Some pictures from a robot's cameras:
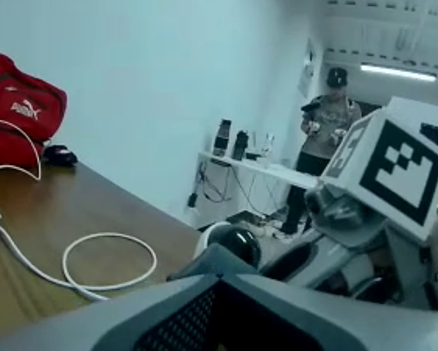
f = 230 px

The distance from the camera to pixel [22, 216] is 0.32 m.
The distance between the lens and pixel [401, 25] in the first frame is 2.27 m.
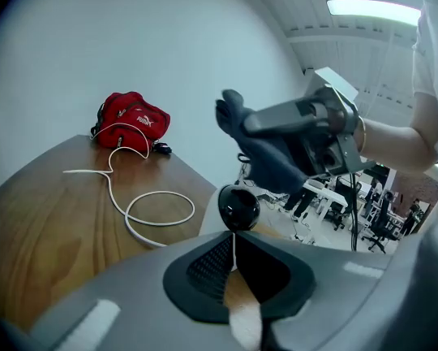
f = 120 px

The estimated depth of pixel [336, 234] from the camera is 1.79 m.
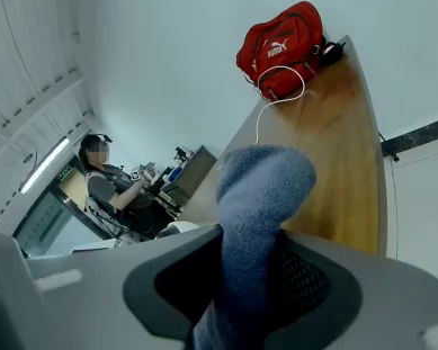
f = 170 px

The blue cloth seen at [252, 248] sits 0.09 m from the camera.
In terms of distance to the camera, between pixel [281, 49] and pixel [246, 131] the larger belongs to pixel [246, 131].
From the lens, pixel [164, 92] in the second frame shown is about 0.74 m away.
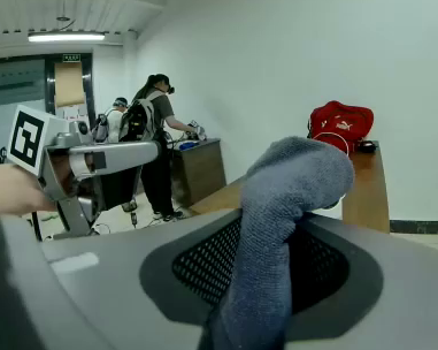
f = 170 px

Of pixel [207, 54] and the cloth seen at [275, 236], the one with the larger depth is pixel [207, 54].
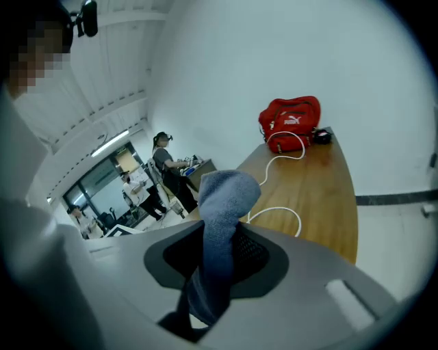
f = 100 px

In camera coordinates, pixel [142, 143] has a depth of 3.33 m.
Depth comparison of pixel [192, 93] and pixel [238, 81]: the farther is pixel [192, 93].
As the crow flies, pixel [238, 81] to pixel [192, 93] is 0.68 m.
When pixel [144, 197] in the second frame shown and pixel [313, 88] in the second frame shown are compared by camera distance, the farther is pixel [144, 197] in the second frame shown.
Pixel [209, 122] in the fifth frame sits 1.24 m from the camera.
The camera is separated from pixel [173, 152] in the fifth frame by 2.69 m.
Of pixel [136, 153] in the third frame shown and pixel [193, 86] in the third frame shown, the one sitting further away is pixel [136, 153] in the third frame shown.
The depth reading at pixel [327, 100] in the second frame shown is 0.10 m.
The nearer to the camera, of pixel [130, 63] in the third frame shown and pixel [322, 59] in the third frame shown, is pixel [322, 59] in the third frame shown.
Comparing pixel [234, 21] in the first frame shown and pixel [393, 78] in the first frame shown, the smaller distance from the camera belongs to pixel [234, 21] in the first frame shown.
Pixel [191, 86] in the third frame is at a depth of 1.18 m.
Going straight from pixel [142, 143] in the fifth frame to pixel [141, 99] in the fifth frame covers 1.94 m.
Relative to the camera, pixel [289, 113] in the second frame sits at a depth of 0.11 m.
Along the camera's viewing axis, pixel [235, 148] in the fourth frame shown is 1.83 m out.
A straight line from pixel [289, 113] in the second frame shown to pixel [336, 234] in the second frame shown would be 3.21 m long.
